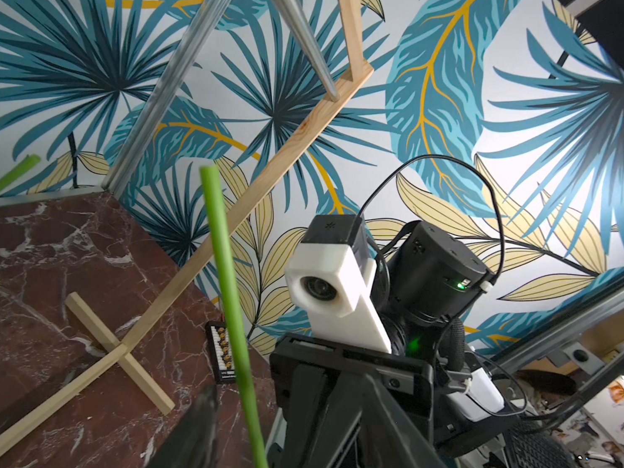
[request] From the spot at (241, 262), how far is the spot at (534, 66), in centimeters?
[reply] It's about 75.1cm.
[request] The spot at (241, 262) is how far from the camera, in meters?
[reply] The depth is 0.785m.
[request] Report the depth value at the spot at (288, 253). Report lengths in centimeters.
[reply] 74.9cm or so.
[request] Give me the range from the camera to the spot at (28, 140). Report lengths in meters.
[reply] Depth: 0.506m.
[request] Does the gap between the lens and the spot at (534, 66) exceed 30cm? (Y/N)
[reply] Y.
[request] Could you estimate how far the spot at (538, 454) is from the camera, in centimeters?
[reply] Depth: 66.6cm.
